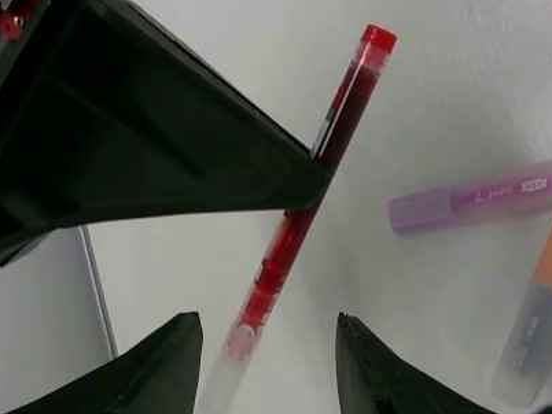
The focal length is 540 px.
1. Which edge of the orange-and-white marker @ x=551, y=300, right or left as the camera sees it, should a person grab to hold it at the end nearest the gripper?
Left
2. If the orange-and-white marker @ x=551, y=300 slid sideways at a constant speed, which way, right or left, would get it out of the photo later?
Left
